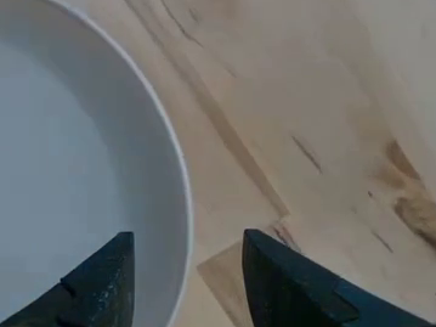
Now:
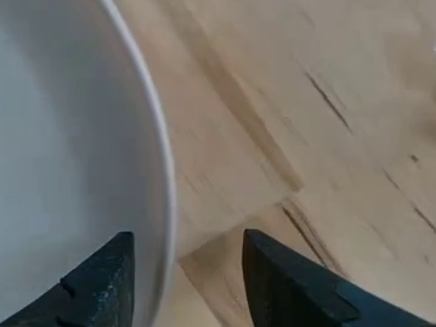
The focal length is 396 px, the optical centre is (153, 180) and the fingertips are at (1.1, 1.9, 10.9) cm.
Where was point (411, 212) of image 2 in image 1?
[369, 234]
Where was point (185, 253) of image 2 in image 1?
[201, 261]
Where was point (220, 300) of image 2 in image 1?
[228, 299]
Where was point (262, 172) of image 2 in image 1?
[258, 201]
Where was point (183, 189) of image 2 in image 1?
[199, 210]
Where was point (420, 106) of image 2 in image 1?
[372, 157]
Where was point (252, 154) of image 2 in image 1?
[250, 188]
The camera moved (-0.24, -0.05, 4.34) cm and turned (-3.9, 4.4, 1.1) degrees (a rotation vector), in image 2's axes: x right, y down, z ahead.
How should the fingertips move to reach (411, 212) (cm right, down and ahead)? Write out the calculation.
Same point in image 1: (369, 234)
Lens distortion: small
With the camera's turn undone = (369, 234) rotated by (3.9, -4.4, -1.1) degrees = (331, 202)
Disparity in x = 331 - 411 = -80 px
Pixels from centre = 331 - 153 = 178 px
Depth = (focal length × move right - pixels from centre × move ahead) / disparity = (396 × (-0.24) - 178 × 4.34) / (-80) = (-95.04 - 772.52) / (-80) = -867.56 / (-80) = 10.8 cm
Right of the camera = (x - centre x) × depth / focal length = (411 - 153) × 10.8 / 396 = 7.0 cm
Down from the camera = (y - centre y) × depth / focal length = (212 - 180) × 10.8 / 396 = 0.9 cm
From the fingertips = (right, down, depth) - fingertips = (7.0, 0.9, 10.8) - (1.1, 1.9, 10.9) = (5.9, -1.0, -0.1) cm
Would the fingertips close on that exact spot? no
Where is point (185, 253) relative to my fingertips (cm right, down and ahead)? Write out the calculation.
Same point in image 1: (201, 261)
Lens distortion: small
With the camera's turn undone = (201, 261) rotated by (3.9, -4.4, -1.1) degrees = (171, 232)
Disparity in y = 232 - 253 = -21 px
Pixels from centre = 232 - 180 = 52 px
Depth = (focal length × move down - pixels from centre × move ahead) / disparity = (396 × (-0.05) - 52 × 4.34) / (-21) = (-19.8 - 225.68) / (-21) = -245.48 / (-21) = 11.7 cm
Right of the camera = (x - centre x) × depth / focal length = (185 - 153) × 11.7 / 396 = 0.9 cm
Down from the camera = (y - centre y) × depth / focal length = (253 - 180) × 11.7 / 396 = 2.2 cm
From the fingertips = (right, down, depth) - fingertips = (0.9, 2.2, 11.7) - (1.1, 1.9, 10.9) = (-0.2, 0.3, 0.8) cm
Would the fingertips close on that exact spot? maybe
